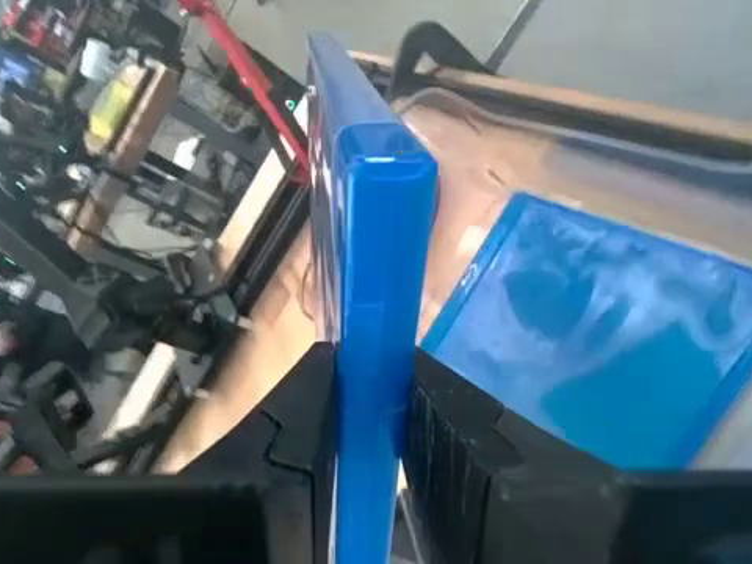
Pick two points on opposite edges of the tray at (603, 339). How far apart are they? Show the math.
Real span ~ 17.4 cm
Opposite edges: (486, 242), (734, 395)
Span in pixels = sqrt((734 - 486)**2 + (395 - 242)**2) = 291 px
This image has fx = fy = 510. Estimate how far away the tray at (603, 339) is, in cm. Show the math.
Depth = focal length * real span / span in pixels = 510 * 17.4 / 291 = 30.5 cm
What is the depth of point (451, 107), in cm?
45.6
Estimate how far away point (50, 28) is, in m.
2.694
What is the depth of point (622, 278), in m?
0.286
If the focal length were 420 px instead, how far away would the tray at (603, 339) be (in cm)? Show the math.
Depth = focal length * real span / span in pixels = 420 * 17.4 / 291 = 25.1 cm
